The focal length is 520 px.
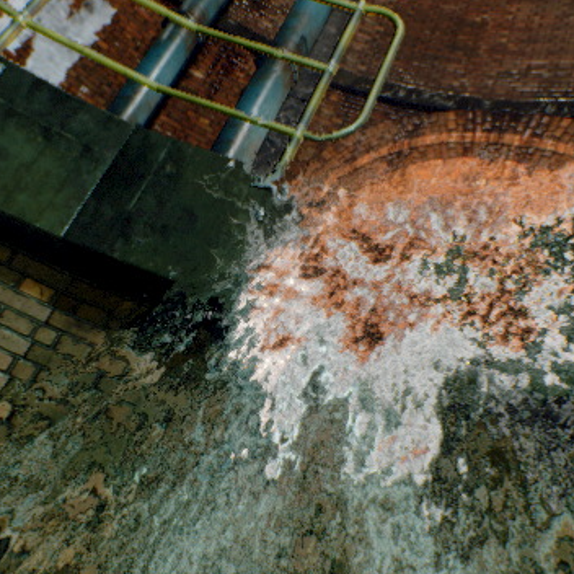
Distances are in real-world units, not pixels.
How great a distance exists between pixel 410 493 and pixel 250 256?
1.10 m

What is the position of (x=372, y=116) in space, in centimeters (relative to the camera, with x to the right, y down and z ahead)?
(113, -230, 757)

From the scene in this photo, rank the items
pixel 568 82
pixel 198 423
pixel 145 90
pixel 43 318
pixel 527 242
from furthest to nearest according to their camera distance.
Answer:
pixel 527 242 > pixel 568 82 > pixel 145 90 > pixel 43 318 > pixel 198 423

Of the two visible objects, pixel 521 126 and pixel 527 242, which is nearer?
pixel 521 126

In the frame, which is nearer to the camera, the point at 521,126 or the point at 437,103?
the point at 521,126

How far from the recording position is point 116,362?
225 cm

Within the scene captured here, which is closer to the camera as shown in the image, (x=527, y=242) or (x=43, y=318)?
(x=43, y=318)

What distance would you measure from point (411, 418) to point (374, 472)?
0.87 ft

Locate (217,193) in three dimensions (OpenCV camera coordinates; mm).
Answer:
(-319, -407, 2341)

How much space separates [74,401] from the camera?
2.14 m

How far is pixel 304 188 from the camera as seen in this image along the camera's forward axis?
6677mm

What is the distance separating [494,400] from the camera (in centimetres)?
196

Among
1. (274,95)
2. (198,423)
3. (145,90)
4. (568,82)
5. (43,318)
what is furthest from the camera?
(568,82)

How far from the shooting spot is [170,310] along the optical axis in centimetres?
237

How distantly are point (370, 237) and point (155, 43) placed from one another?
177 inches

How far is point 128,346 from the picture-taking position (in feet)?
7.52

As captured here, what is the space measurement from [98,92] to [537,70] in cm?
587

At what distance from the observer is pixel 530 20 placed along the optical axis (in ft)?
27.6

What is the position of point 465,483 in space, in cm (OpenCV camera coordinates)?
(64, 72, 191)

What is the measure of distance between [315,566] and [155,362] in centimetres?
106

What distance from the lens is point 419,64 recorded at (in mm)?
8130

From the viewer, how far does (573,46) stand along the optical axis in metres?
7.90

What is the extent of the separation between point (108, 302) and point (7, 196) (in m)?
0.62
